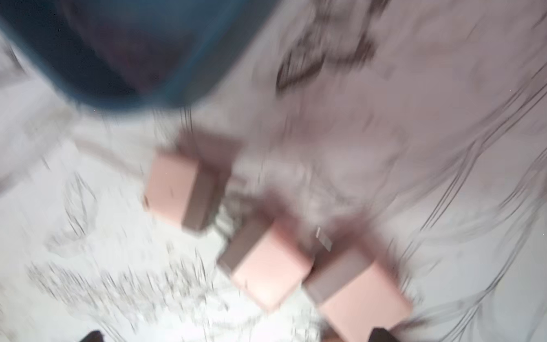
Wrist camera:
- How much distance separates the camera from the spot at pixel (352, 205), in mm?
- 178 mm
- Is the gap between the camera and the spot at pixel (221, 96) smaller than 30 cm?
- Yes
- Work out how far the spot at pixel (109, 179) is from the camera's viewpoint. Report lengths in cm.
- 19.6 cm
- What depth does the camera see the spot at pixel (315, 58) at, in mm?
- 179 mm
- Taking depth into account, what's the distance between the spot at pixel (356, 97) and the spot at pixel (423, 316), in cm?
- 13.0 cm
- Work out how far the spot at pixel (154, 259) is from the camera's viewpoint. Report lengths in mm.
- 193 mm
